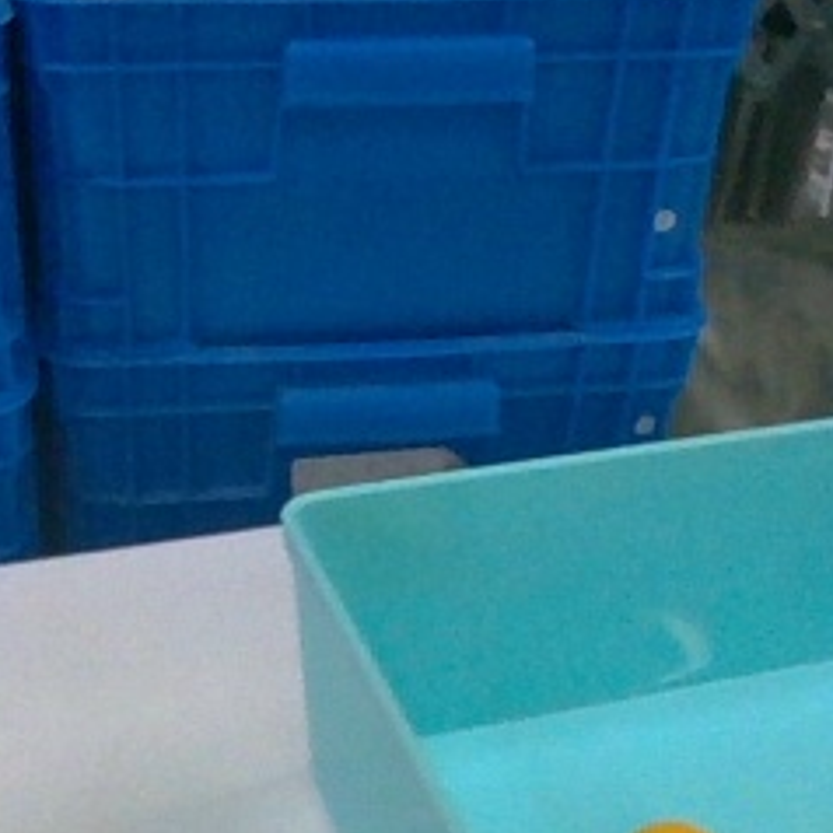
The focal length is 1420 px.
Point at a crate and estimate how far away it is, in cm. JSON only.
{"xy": [274, 166], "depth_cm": 60.4}
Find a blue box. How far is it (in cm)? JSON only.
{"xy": [173, 446], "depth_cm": 66.1}
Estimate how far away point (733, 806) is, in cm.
45.3
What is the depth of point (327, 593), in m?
0.384
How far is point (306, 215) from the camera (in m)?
0.619
